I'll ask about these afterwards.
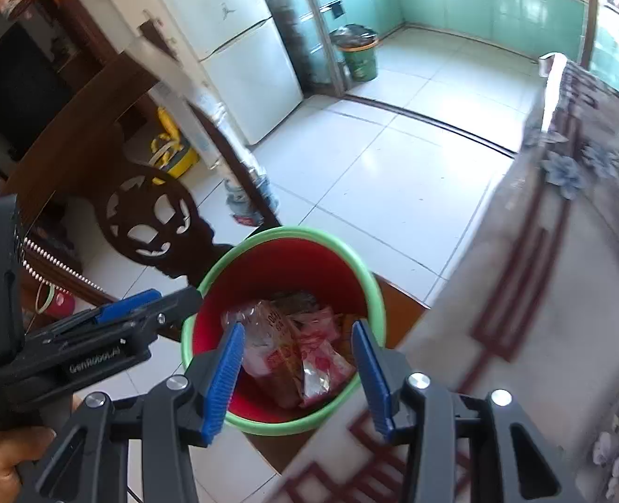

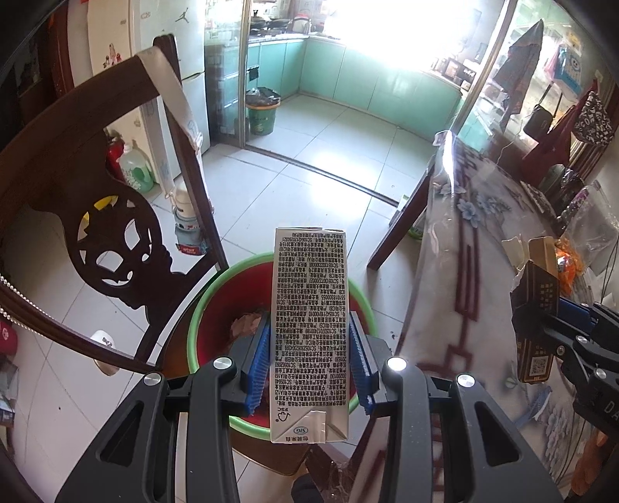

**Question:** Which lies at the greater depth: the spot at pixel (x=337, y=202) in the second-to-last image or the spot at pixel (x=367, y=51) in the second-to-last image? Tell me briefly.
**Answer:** the spot at pixel (x=367, y=51) in the second-to-last image

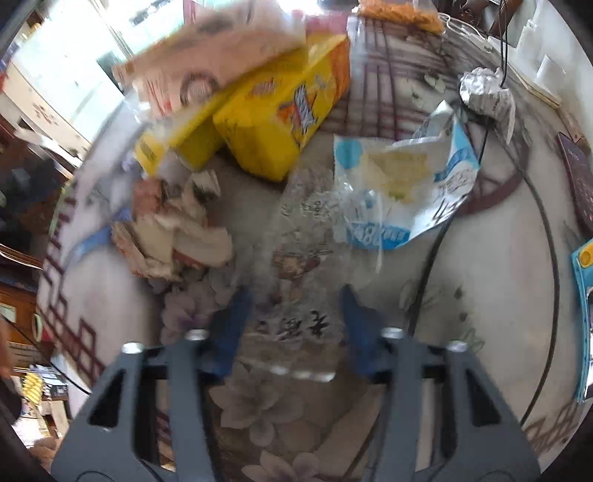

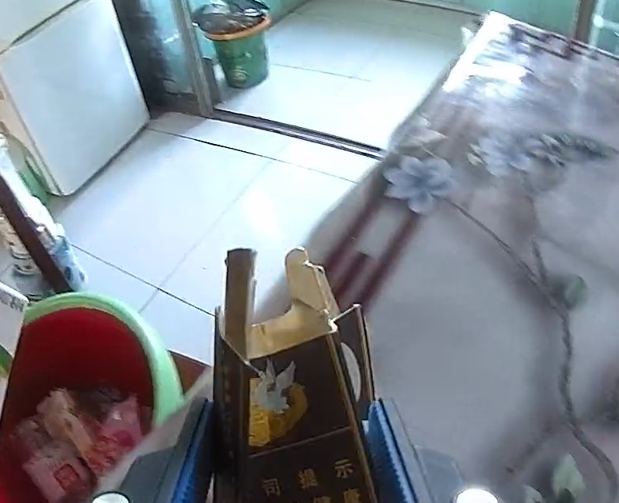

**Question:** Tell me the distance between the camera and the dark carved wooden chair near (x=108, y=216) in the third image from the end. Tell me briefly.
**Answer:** 0.25 m, roughly.

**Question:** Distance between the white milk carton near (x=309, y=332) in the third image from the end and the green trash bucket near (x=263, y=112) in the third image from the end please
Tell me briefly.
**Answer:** Close to 1.83 m.

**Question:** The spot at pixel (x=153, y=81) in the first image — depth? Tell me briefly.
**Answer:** About 0.33 m.

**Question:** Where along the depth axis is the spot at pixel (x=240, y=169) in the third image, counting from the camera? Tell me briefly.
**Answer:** Roughly 0.17 m.

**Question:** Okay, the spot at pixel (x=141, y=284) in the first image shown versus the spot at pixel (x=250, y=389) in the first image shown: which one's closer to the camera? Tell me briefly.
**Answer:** The spot at pixel (x=250, y=389) in the first image shown.

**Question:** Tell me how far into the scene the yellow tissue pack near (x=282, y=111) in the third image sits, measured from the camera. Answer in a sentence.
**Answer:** It's roughly 0.12 m from the lens.

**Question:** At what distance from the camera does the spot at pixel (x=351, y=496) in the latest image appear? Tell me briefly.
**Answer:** Somewhere near 0.10 m.

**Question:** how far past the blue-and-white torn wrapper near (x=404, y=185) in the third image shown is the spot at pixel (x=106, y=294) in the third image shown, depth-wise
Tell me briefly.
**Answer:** 0.03 m behind.

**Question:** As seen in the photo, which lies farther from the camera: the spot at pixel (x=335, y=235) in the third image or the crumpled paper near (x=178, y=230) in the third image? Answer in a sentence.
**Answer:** The spot at pixel (x=335, y=235) in the third image sits farther back.

